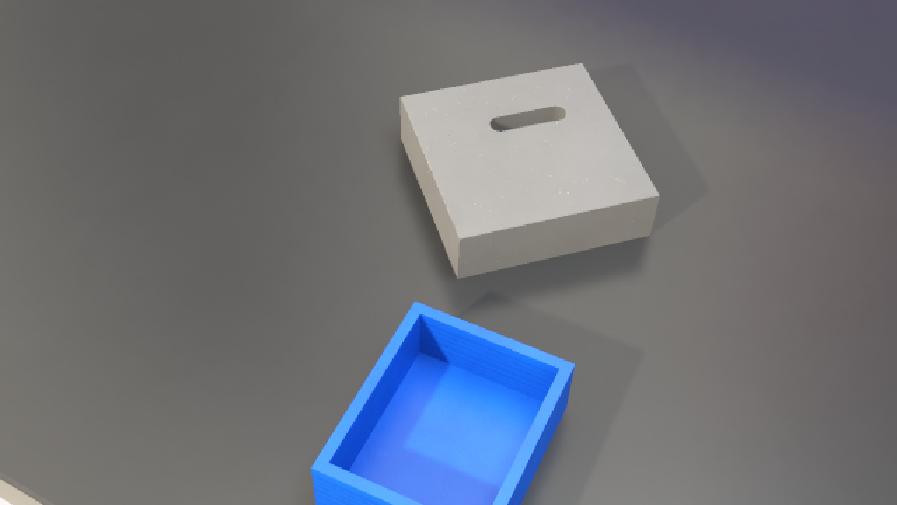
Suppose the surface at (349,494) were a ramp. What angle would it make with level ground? 90 degrees.
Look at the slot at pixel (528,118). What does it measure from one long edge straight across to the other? 1.1cm.
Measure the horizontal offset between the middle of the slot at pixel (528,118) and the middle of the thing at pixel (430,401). 19.3cm.
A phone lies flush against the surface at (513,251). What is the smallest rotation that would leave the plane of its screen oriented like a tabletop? 90 degrees.
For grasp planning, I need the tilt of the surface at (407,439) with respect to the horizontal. 0 degrees.
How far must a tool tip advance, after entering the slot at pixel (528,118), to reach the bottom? 1.1cm.
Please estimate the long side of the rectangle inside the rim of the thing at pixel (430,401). 8.5cm.
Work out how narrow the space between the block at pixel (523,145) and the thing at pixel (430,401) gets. 4.7cm.
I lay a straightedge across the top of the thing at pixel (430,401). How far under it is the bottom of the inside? 3.0cm.
